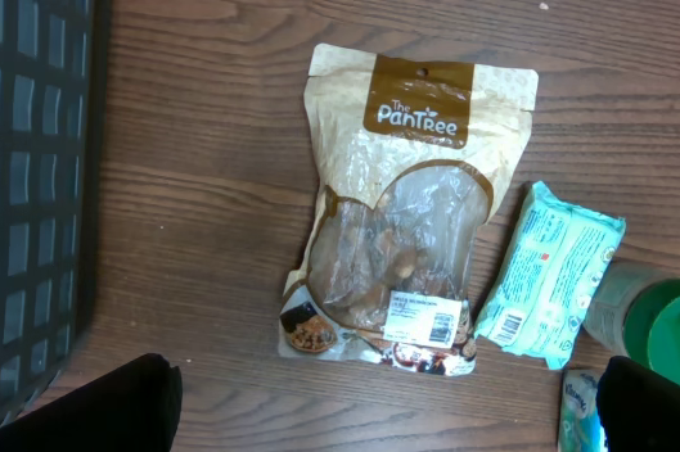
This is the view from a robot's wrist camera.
Q1. Camera distance of the snack pouch @ (420, 123)?
[A] 14.0 centimeters
[B] 109.5 centimeters
[C] 55.1 centimeters
[D] 27.8 centimeters
A1. [D] 27.8 centimeters

Q2. Grasp planning: width of the packet @ (567, 238)?
[A] 1.8 centimeters
[B] 7.0 centimeters
[C] 3.5 centimeters
A2. [B] 7.0 centimeters

Q3. length the packet @ (567, 238) please
[A] 25.2 centimeters
[B] 11.6 centimeters
[C] 54.4 centimeters
[D] 117.7 centimeters
A3. [B] 11.6 centimeters

Q4. I want to know how far the jar @ (672, 322) is from the camera.
[A] 13.1 centimeters
[B] 24.3 centimeters
A4. [B] 24.3 centimeters

Q5. How distant is the jar @ (672, 322) from the snack pouch @ (420, 123)?
[A] 3.3 centimeters
[B] 10.8 centimeters
[C] 6.0 centimeters
[D] 19.5 centimeters
A5. [D] 19.5 centimeters

